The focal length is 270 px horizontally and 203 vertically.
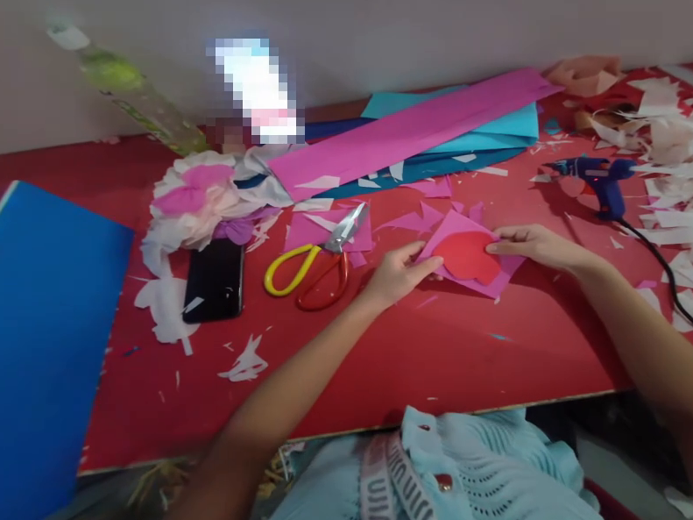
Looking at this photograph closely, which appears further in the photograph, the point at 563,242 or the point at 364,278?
the point at 364,278

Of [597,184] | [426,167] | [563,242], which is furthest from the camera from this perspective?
[426,167]

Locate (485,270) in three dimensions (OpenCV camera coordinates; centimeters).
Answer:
(16.9, 1.7, 31.7)

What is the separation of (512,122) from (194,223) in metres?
0.511

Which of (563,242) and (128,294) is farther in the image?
(128,294)

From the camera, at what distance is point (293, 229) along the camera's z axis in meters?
0.418

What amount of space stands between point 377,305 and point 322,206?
22.5cm

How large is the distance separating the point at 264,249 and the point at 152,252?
0.471 feet

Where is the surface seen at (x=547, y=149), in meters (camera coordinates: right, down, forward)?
(0.331, -0.240, 0.398)

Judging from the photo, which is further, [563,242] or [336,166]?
[336,166]

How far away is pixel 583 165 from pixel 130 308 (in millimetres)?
648

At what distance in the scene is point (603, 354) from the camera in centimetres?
28.5

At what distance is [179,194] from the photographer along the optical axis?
416 mm

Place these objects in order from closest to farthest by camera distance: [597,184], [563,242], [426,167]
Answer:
[563,242] < [597,184] < [426,167]

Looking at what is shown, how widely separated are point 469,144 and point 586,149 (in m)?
0.196

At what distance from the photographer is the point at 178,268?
1.404ft

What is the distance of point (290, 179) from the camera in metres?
0.436

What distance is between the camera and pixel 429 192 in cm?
39.8

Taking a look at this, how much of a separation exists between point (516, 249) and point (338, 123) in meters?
0.377

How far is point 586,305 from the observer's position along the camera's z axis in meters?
0.302

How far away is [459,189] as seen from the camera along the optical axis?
1.292 feet

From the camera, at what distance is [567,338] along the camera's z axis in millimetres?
296

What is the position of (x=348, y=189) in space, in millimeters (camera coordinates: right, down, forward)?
(5, -147, 427)
